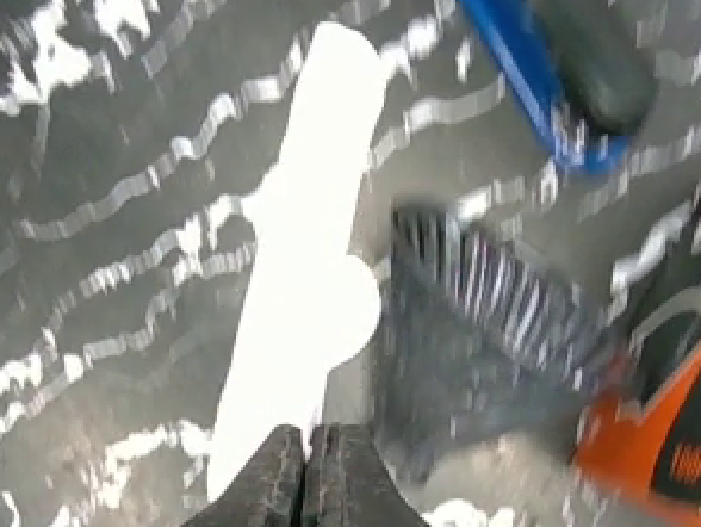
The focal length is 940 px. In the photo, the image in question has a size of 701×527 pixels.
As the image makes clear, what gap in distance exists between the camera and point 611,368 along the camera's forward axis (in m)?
0.36

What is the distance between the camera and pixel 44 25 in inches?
15.24

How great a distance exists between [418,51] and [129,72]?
0.12 meters

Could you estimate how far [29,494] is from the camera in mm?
368

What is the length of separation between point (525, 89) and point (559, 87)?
0.02 m

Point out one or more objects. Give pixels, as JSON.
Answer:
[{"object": "white paper coffee filter", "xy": [304, 244]}]

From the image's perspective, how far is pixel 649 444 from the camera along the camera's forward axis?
29.7 centimetres

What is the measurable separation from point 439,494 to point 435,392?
0.04 metres

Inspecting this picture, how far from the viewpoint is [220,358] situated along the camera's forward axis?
0.38 m

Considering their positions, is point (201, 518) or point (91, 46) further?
point (91, 46)

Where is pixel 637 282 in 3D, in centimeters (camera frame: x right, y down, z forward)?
(11.8, 0.8, 38.5)

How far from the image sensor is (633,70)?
0.33 meters

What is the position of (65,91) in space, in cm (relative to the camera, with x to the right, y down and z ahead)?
(-11.5, -6.9, 38.5)

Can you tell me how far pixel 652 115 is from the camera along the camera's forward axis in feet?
1.28

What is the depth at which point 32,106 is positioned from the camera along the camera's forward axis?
0.38 meters

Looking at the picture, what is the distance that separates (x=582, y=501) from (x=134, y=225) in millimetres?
213

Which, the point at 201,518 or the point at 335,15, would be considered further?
the point at 335,15

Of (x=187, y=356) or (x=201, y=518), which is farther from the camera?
(x=187, y=356)
